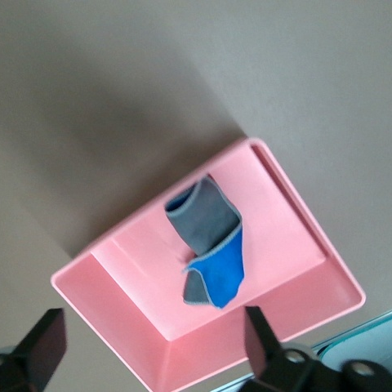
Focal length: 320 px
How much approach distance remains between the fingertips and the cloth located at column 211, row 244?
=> The cloth located at column 211, row 244: 26.6 cm.
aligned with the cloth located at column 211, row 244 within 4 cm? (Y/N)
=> N
